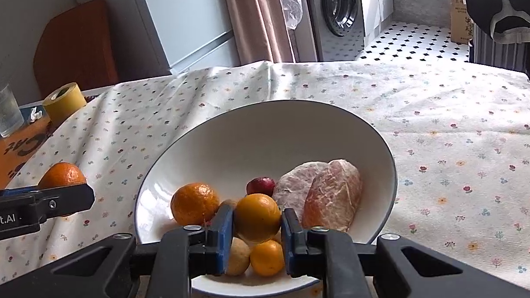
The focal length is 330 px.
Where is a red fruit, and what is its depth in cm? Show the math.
Pixel: (260, 184)
Edge pixels: (247, 185), (275, 187)
Apparent size = sqrt((275 - 247)**2 + (187 - 185)**2) = 28 px
Physical size ~ 2.3 cm
Depth = focal length * physical size / apparent size = 330 * 2.3 / 28 = 27.1 cm
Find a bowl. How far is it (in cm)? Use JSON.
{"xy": [263, 128], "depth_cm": 32.0}
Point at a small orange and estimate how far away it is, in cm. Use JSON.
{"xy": [257, 217], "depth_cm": 12.6}
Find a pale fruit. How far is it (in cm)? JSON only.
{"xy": [238, 256], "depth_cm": 20.6}
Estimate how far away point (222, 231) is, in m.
0.103
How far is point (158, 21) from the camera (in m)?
0.960
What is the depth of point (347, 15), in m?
1.823
